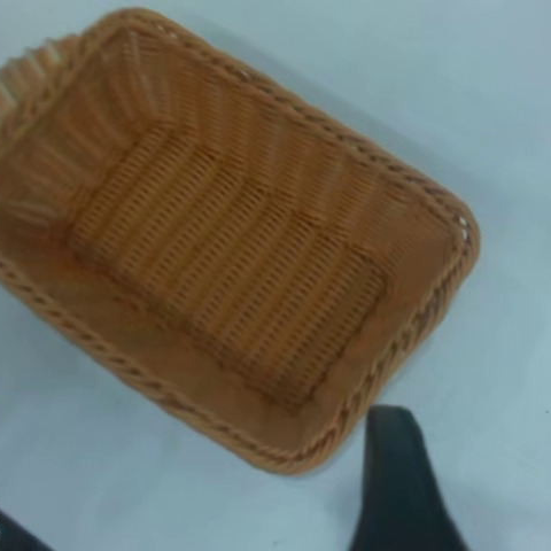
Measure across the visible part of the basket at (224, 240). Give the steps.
Real span: about 21.3 cm
Edges: (95, 359), (273, 81)
Apparent span = sqrt((273 - 95)^2 + (359 - 81)^2) = 330 px
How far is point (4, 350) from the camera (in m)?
0.514
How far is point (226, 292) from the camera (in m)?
0.497
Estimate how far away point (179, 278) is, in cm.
50.4
